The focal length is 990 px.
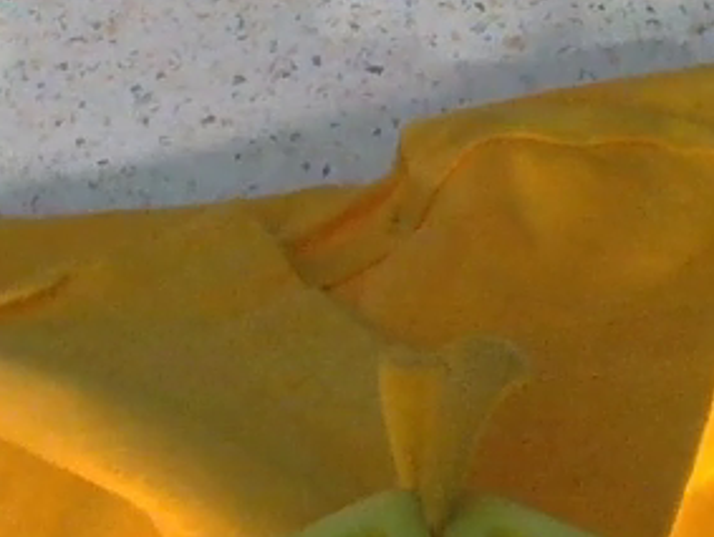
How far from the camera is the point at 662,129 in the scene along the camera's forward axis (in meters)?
0.24

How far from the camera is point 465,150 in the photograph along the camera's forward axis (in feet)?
0.82

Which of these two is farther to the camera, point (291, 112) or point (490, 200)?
point (291, 112)

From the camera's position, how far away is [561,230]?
0.787 feet

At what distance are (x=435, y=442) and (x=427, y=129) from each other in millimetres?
175

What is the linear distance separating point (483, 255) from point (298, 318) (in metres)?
0.05

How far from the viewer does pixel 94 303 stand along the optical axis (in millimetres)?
257

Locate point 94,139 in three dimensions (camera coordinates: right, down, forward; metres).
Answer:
(-0.076, -0.038, 0.293)

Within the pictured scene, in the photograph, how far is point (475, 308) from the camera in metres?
0.24

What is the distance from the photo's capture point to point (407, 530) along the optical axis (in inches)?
3.27

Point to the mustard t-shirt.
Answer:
(119, 422)

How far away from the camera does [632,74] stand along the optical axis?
261mm

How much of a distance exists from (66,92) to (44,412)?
0.12 meters

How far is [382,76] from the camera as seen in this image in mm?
277

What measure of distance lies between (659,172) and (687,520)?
0.08 m

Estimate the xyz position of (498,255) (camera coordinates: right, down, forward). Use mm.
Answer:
(35, -3, 243)

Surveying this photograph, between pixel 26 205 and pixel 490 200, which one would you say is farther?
pixel 26 205

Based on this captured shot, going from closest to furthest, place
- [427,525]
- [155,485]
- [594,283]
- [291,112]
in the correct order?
[427,525], [155,485], [594,283], [291,112]
